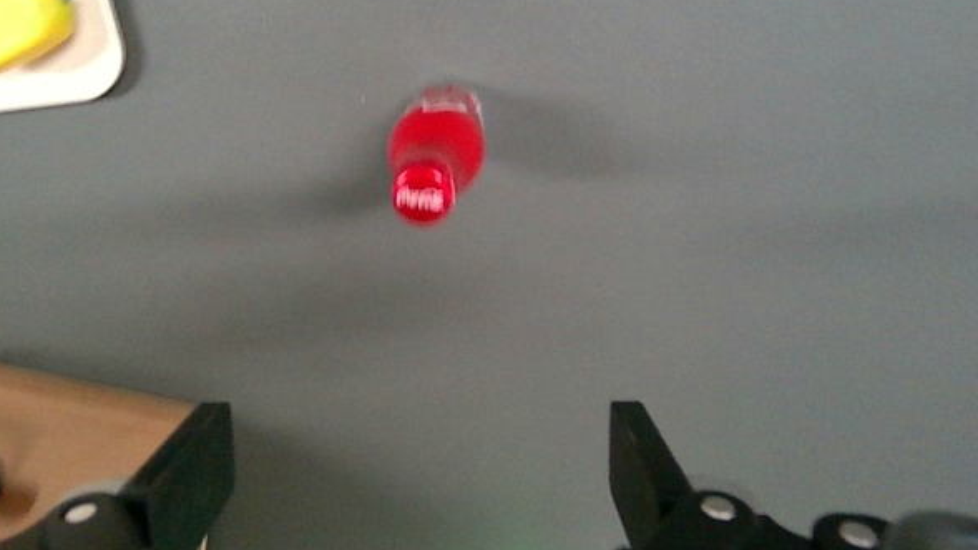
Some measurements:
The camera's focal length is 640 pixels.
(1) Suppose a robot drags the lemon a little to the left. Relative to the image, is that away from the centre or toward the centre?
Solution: away from the centre
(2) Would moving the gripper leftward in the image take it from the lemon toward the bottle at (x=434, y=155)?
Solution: no
